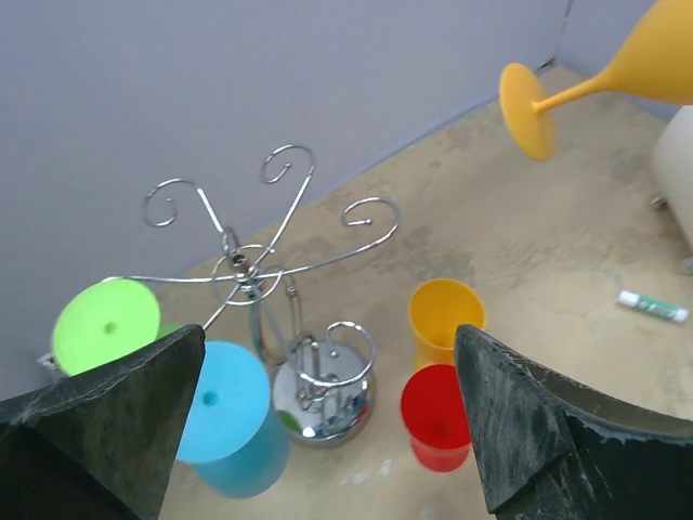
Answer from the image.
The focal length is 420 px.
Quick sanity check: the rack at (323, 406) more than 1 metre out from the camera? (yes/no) No.
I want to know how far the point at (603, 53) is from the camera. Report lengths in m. Approx. 0.859 metres.
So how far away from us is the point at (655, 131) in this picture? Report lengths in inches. Approx. 30.7 inches.
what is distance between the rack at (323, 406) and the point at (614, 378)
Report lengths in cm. Approx. 39.0 centimetres.
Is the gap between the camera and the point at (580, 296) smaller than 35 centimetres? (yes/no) No.
